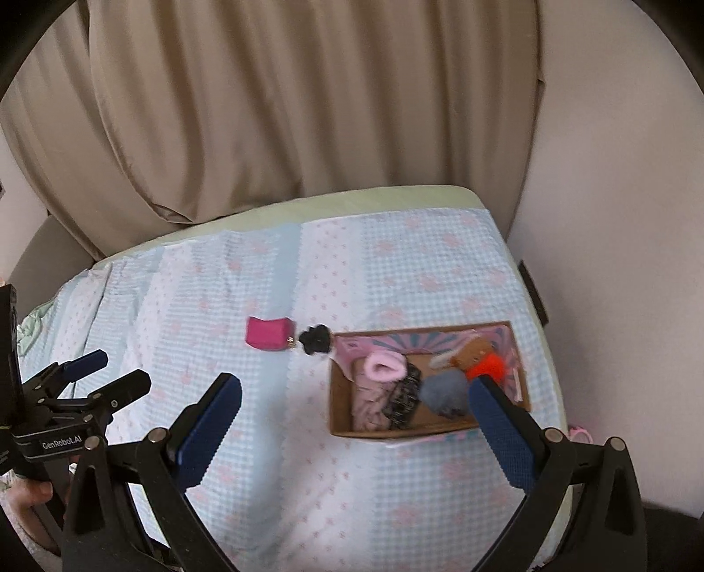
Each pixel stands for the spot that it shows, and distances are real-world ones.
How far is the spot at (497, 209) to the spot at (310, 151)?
65.7 cm
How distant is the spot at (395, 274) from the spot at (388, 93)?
54.1 cm
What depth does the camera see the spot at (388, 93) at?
60.9 cm
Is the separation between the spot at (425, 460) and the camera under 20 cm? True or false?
false
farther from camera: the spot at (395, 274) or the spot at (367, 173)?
the spot at (367, 173)
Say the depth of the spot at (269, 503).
38.0 cm
